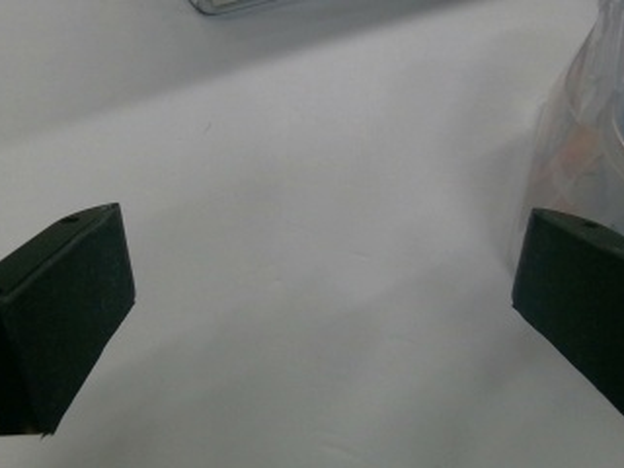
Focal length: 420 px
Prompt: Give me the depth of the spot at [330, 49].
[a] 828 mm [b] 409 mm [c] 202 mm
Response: c

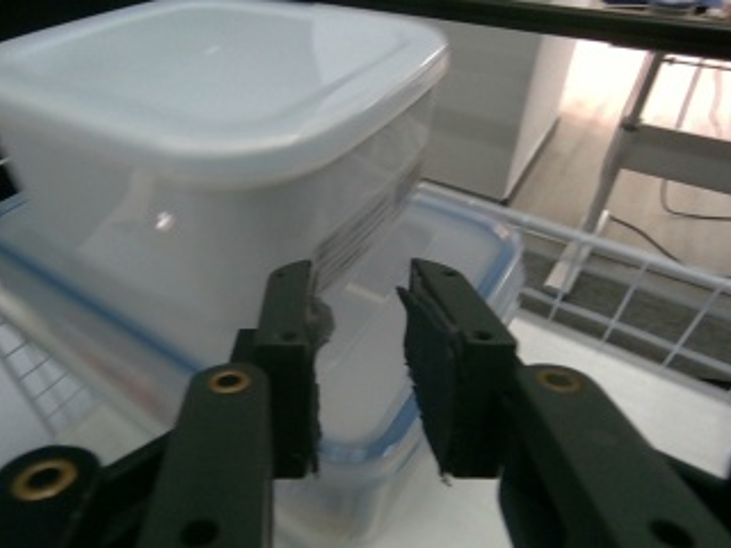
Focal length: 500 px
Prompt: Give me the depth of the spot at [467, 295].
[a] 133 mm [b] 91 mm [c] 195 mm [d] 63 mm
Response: b

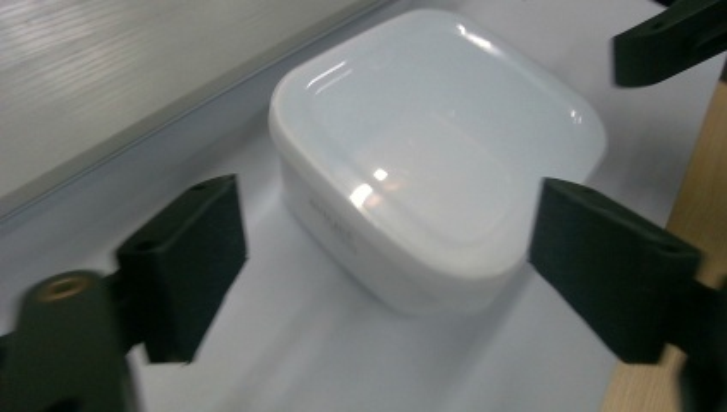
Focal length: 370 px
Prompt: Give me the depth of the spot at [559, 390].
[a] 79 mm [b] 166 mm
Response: b

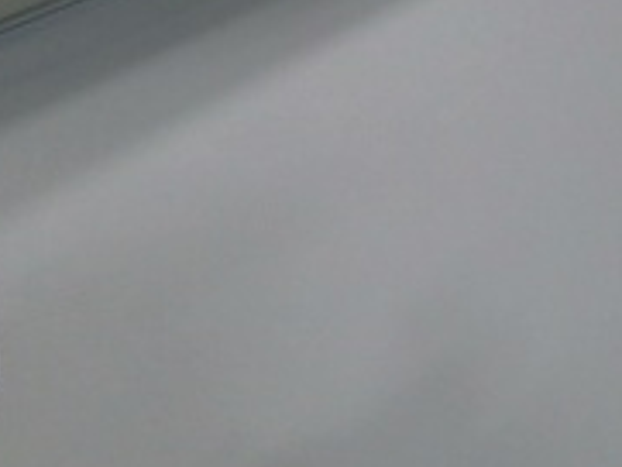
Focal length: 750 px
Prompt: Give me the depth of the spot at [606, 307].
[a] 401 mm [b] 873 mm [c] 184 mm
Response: c

